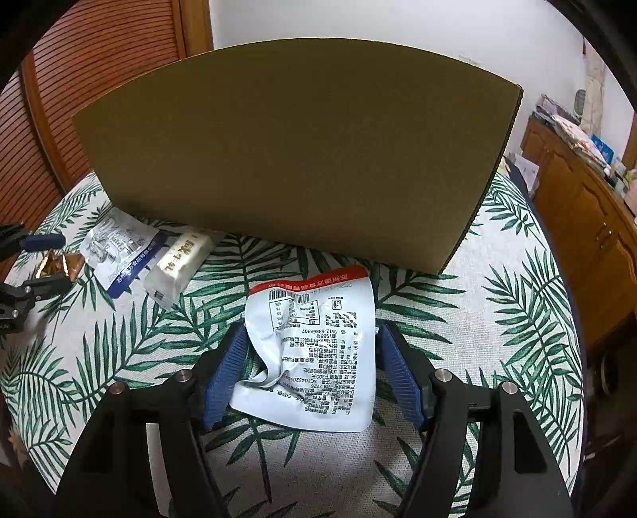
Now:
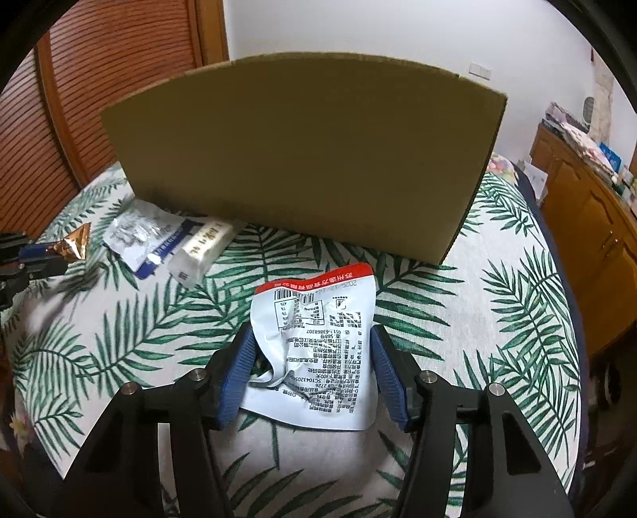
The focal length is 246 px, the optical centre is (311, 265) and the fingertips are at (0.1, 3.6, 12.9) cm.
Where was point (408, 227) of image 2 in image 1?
[406, 234]
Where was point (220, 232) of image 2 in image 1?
[196, 244]
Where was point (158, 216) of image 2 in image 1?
[132, 228]
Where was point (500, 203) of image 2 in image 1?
[498, 200]
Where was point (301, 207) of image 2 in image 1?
[285, 215]
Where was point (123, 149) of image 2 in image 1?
[98, 153]
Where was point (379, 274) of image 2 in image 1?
[374, 286]
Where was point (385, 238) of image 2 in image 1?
[381, 245]
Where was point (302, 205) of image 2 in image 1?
[285, 213]
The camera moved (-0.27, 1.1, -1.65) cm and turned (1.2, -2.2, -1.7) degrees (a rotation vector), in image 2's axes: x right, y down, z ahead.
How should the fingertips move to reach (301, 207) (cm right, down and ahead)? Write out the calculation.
In image 1: (285, 215)
Lens distortion: small
With the camera's turn undone = (285, 215) rotated by (-1.2, 2.2, 1.7) degrees = (296, 220)
Shift in y = 220 − 207 = 13 px
Pixels from centre = 220 − 265 = -45 px
Depth = (focal length × move down − pixels from centre × move ahead) / shift = (246 × 1.1 − (-45) × (-1.65)) / 13 = (270.6 − 74.25) / 13 = 196.35 / 13 = 15.1 cm
Right of the camera = (x − centre x) × depth / focal length = (301 − 311) × 15.1 / 246 = -0.6 cm
Down from the camera = (y − centre y) × depth / focal length = (207 − 265) × 15.1 / 246 = -3.6 cm
From the fingertips = (right, down, depth) − fingertips = (-0.6, -3.6, 15.1) − (0.1, 3.6, 12.9) = (-0.7, -7.2, 2.2) cm
Would closing now pinch that exact spot? no
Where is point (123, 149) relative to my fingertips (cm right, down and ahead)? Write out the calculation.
In image 1: (98, 153)
Lens distortion: too large to triangulate
Depth ≈ 16.0 cm
Right of the camera ≈ -17.6 cm
Down from the camera ≈ -10.8 cm
From the fingertips = (right, down, depth) − fingertips = (-17.6, -10.8, 16.0) − (0.1, 3.6, 12.9) = (-17.7, -14.4, 3.1) cm
Would closing now pinch that exact spot? no
